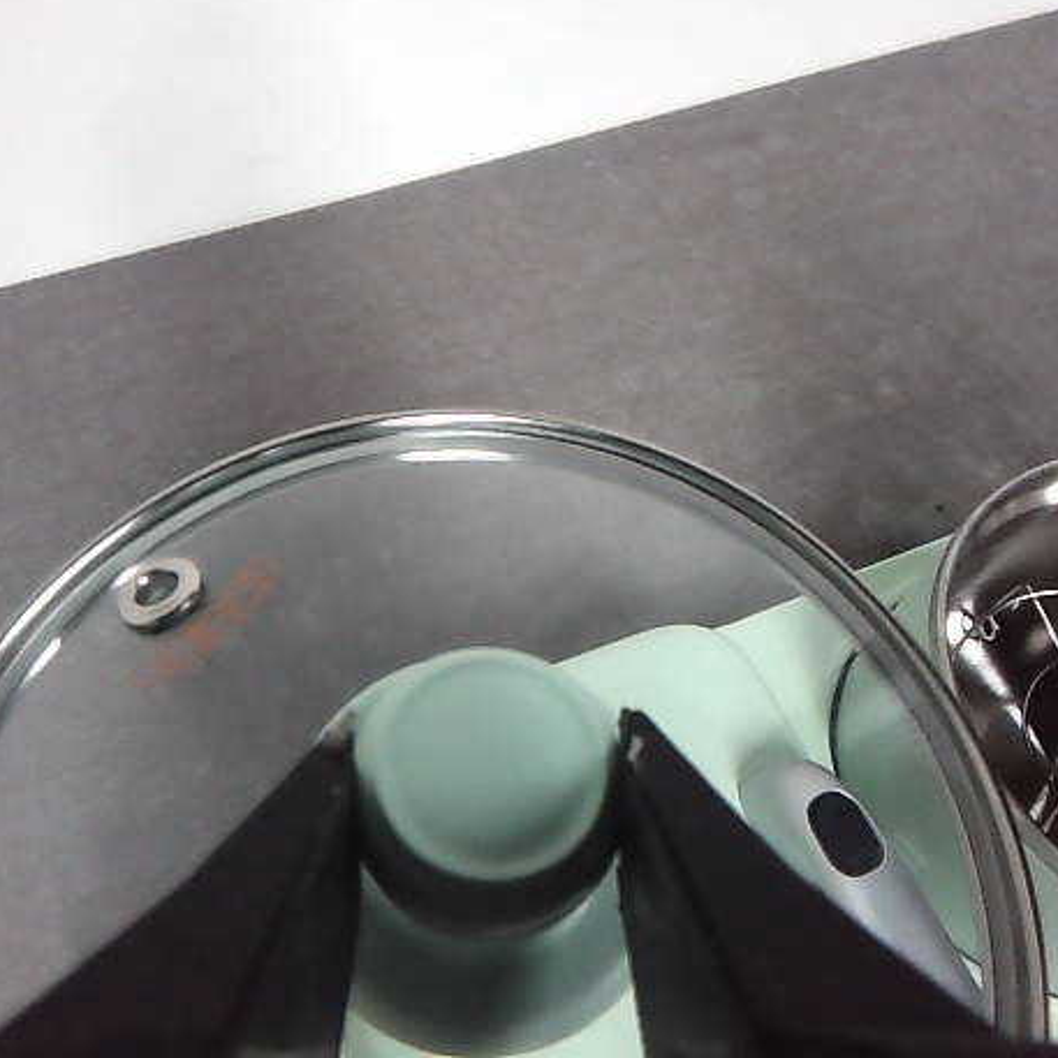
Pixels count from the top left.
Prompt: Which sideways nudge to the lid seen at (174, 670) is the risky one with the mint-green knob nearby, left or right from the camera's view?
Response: right

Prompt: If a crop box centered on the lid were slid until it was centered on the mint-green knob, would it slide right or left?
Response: right

